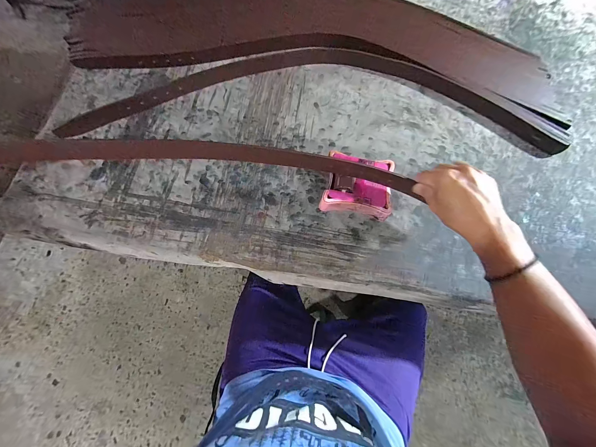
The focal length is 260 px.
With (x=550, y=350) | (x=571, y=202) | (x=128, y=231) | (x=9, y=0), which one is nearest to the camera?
(x=550, y=350)

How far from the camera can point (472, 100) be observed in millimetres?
527

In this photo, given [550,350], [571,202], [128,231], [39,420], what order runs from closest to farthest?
[550,350], [128,231], [571,202], [39,420]

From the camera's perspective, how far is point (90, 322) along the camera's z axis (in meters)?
1.10

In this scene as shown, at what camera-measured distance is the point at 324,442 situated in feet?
0.84

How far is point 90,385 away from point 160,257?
1033 mm

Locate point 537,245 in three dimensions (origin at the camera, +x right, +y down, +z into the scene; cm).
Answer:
(42.4, 3.9, 45.6)

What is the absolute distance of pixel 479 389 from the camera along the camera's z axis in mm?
1050

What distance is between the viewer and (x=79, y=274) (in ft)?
3.83

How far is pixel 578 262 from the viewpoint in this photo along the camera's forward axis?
44.5 cm

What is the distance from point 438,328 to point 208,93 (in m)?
1.22

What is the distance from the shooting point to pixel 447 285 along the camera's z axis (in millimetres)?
421

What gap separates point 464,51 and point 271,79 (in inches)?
17.92

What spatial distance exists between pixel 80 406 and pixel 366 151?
1.40 metres

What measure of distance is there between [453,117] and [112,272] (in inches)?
54.98

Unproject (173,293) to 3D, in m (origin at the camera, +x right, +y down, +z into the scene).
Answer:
(-0.557, 0.314, 1.148)

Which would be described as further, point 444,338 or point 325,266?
point 444,338

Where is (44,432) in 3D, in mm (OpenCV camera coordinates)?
(-952, 786, 968)

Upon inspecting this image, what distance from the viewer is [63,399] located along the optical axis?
3.291 feet

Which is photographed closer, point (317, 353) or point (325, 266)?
point (325, 266)

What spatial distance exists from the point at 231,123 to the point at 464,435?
1361 millimetres

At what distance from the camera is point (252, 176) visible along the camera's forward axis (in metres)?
0.47

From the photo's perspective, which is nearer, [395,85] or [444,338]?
[395,85]
